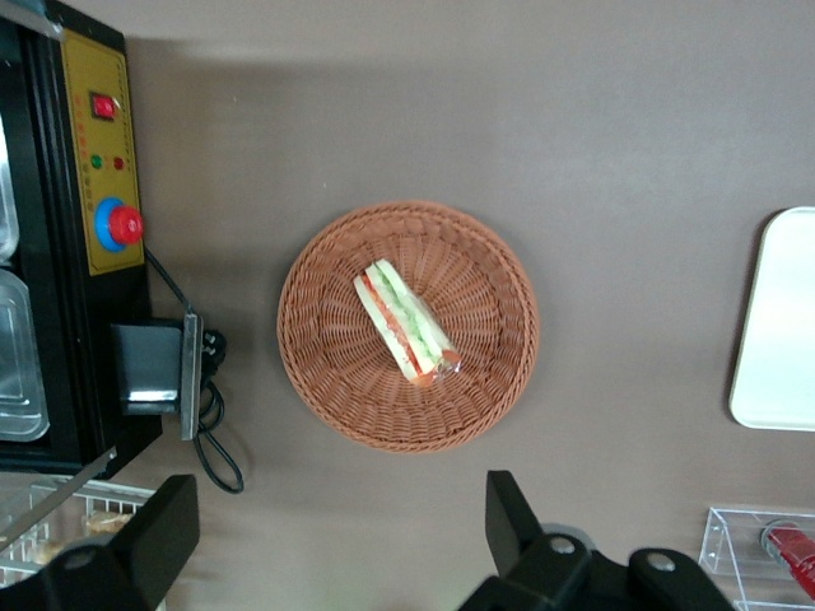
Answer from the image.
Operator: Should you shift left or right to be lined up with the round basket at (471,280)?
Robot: From what I can see, right.
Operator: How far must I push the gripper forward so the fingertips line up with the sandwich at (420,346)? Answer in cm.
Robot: 32.7 centimetres in the pointing direction.
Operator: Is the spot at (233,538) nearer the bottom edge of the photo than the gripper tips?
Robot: Yes.
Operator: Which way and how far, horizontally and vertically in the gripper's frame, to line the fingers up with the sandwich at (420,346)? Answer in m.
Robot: You'd move 0.024 metres right and 0.037 metres down.
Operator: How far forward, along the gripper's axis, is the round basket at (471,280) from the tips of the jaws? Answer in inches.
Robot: 16.5 inches from the fingertips.
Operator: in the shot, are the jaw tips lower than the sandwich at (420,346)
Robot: Yes.
